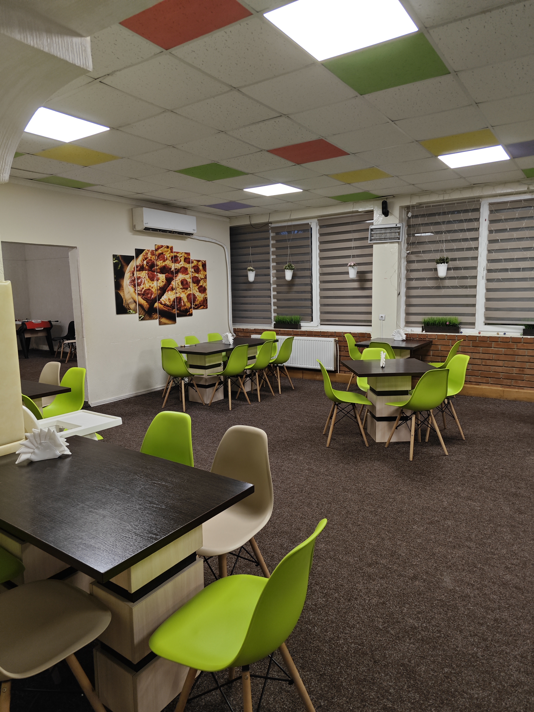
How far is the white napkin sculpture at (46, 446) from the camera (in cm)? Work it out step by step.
Edge pixels: (16, 451), (67, 444)
Physical size ≈ 24.4 cm
Size in pixels = √((67 - 16)² + (451 - 444)²) = 51 px
Focal length ≈ 470 px
Depth = focal length · physical size / size in pixels = 470 · 24.4 / 51 = 224.9 cm
